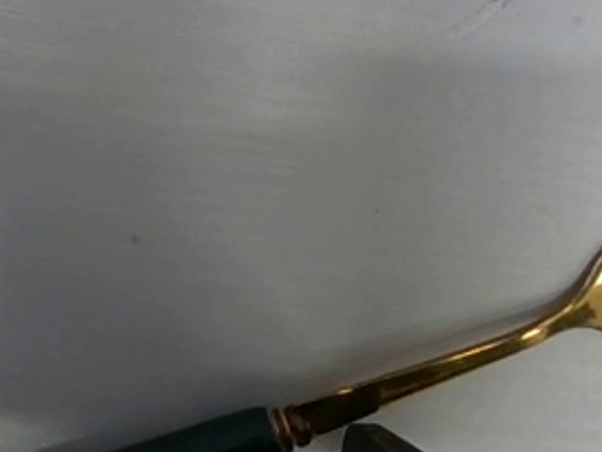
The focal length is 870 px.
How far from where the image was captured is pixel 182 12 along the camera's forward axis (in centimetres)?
11.5

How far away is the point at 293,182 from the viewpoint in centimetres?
12.8

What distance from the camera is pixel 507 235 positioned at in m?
0.138

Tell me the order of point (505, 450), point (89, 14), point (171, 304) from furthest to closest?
point (505, 450) > point (171, 304) > point (89, 14)

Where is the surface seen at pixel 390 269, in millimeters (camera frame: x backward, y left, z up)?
(-137, -13, -7)

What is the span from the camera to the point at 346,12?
0.119 metres

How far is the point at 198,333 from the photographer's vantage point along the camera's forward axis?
0.136 m

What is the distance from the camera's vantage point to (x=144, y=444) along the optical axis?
14.1cm

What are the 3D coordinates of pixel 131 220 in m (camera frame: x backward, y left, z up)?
(-0.126, 0.025, 0.001)

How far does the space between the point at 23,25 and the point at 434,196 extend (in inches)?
2.48

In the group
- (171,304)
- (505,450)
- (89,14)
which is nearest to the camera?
(89,14)

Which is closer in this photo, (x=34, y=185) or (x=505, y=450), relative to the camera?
(x=34, y=185)

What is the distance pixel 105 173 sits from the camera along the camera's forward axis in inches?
4.83

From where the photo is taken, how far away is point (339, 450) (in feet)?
0.496

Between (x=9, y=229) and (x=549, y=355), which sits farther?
(x=549, y=355)

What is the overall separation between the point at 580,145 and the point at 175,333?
2.57 inches

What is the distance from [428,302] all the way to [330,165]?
1.14 inches

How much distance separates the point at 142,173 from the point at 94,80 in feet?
0.049

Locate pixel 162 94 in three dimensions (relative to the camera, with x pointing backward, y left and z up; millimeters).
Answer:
(-119, 19, 18)

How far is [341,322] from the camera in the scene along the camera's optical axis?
0.459 ft

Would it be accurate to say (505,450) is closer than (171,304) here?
No
